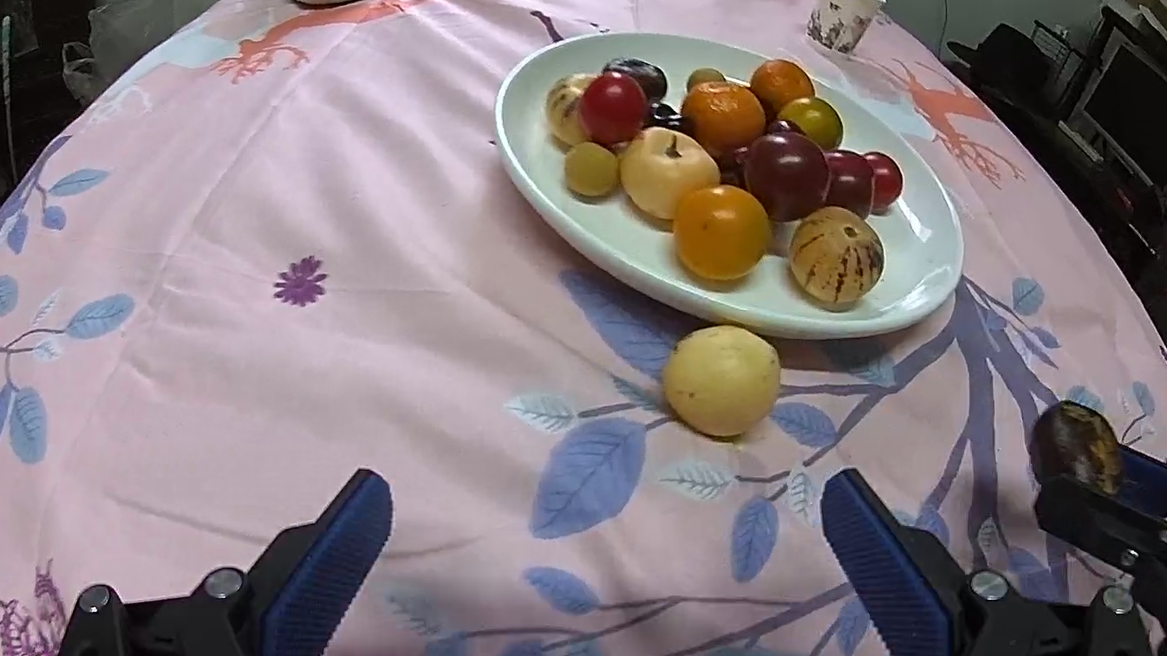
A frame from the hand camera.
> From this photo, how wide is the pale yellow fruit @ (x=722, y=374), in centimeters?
That'd be about 3.7 cm.
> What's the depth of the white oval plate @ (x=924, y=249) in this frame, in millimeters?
Roughly 247 mm.
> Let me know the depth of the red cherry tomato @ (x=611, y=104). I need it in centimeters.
It's 21.8 cm away.
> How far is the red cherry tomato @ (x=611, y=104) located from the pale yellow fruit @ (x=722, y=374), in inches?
Roughly 5.1 in.
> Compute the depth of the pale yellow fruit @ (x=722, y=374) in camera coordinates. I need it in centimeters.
Roughly 16.2 cm.
